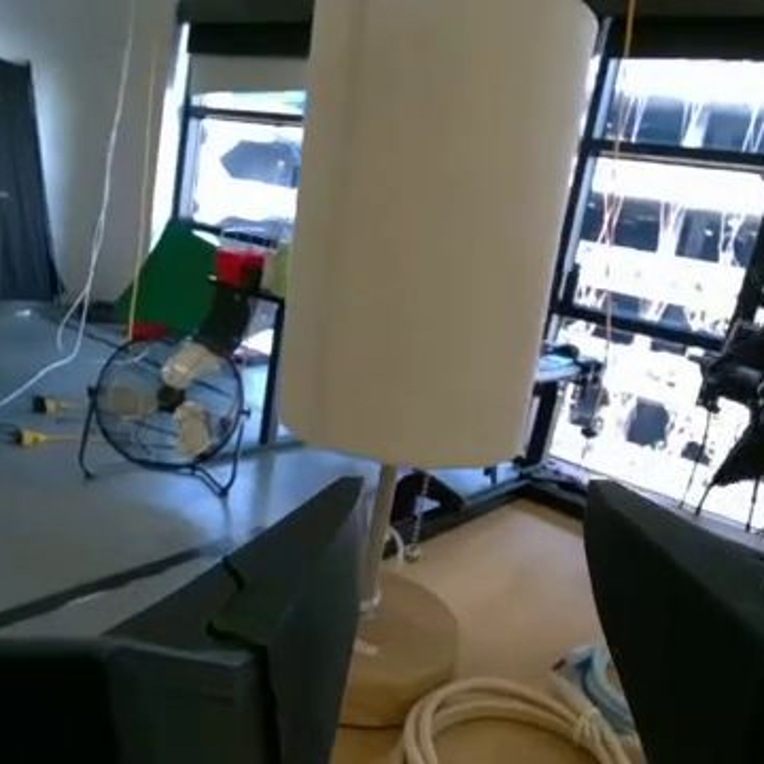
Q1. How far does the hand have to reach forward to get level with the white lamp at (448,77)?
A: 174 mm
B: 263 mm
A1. B

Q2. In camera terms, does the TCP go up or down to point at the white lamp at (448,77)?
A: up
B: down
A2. A

